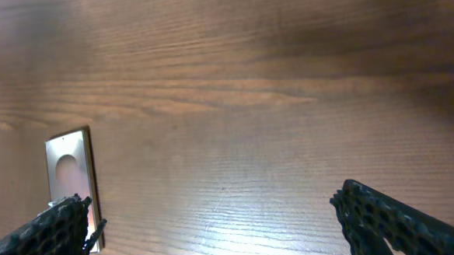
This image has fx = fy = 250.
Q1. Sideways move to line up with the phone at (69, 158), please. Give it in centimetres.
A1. left: 18.6

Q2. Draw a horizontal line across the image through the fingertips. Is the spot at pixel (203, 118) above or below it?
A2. above

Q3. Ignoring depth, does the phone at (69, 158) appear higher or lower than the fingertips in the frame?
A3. higher

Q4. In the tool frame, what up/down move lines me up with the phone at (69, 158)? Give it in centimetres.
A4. down: 12.3

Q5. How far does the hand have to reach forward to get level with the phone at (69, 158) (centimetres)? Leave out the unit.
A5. 22.0

